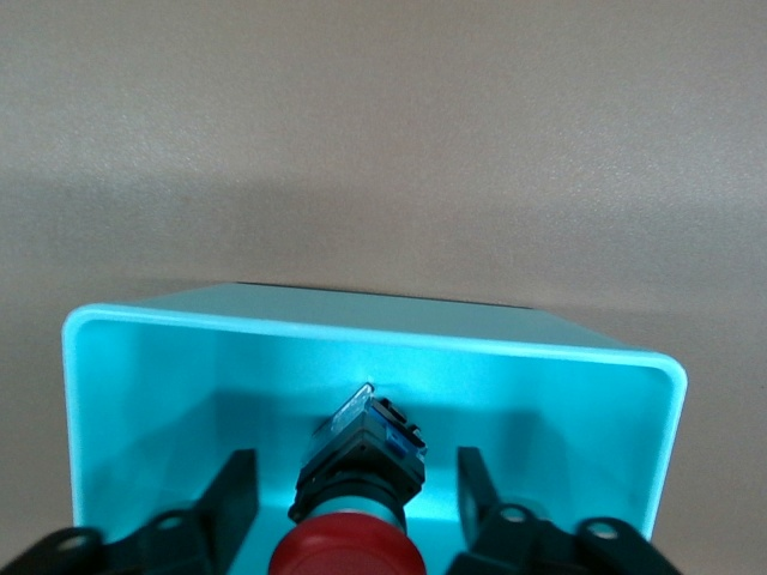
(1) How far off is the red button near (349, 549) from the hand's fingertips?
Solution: 6.2 cm
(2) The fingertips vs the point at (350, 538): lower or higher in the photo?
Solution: Higher
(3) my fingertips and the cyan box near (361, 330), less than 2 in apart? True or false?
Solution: False
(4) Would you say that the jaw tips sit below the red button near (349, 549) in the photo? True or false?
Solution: False
